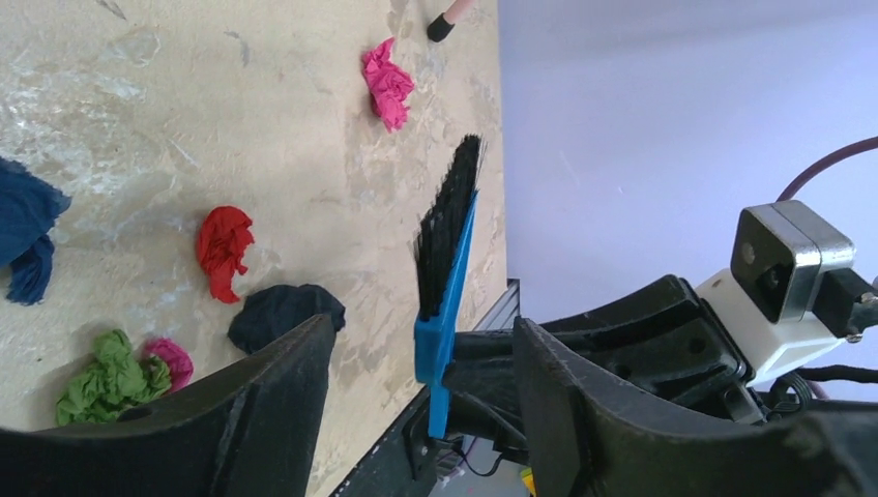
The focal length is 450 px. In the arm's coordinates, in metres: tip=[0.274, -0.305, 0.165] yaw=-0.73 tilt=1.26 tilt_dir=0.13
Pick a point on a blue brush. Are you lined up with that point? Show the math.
Blue brush: pixel (443, 240)
Spot straight below the gripper: (421, 325)
Gap right in the picture ≈ -0.003 m
Gap up in the picture ≈ 0.028 m
Picture right, in the arm's axes = (cos(yaw), sin(yaw)) = (cos(-0.73), sin(-0.73)) = (0.745, -0.667)
Picture up, in the arm's axes = (-sin(yaw), cos(yaw)) = (0.667, 0.745)
Move = gap right · picture right + gap up · picture up = -0.003 · (0.745, -0.667) + 0.028 · (0.667, 0.745) = (0.016, 0.023) m
Goal = tip + move = (0.274, -0.305) + (0.016, 0.023) = (0.290, -0.282) m
Distance to move = √(0.016² + 0.023²) = 0.028 m
Lined up (within 0.02 m)? 0.028 ≥ 0.02, so no
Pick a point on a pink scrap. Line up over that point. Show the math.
Pink scrap: pixel (388, 80)
Spot straight below the gripper: (421, 325)
Gap right in the picture ≈ 0.187 m, after correcting for the viewing angle (in raw pixels, the point is left of the landing spot)
Gap up in the picture ≈ 0.158 m
Picture right, in the arm's axes = (cos(yaw), sin(yaw)) = (cos(-0.73), sin(-0.73)) = (0.745, -0.667)
Picture up, in the arm's axes = (-sin(yaw), cos(yaw)) = (0.667, 0.745)
Move = gap right · picture right + gap up · picture up = 0.187 · (0.745, -0.667) + 0.158 · (0.667, 0.745) = (0.245, -0.007) m
Goal = tip + move = (0.274, -0.305) + (0.245, -0.007) = (0.519, -0.312) m
Distance to move = √(0.245² + (-0.007)²) = 0.245 m
Lined up to begin with (within 0.02 m)? 0.245 ≥ 0.02, so no
